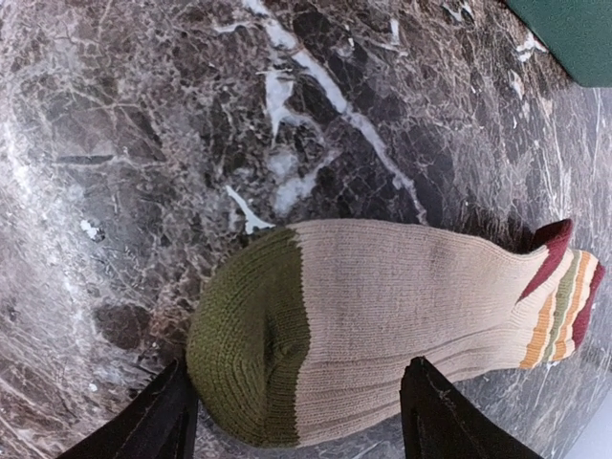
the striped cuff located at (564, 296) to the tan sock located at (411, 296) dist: 154 mm.
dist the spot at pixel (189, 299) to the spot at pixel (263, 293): 23 mm.
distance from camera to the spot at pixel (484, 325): 133 mm.
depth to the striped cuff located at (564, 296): 171 mm.
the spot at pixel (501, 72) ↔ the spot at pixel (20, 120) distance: 194 mm.
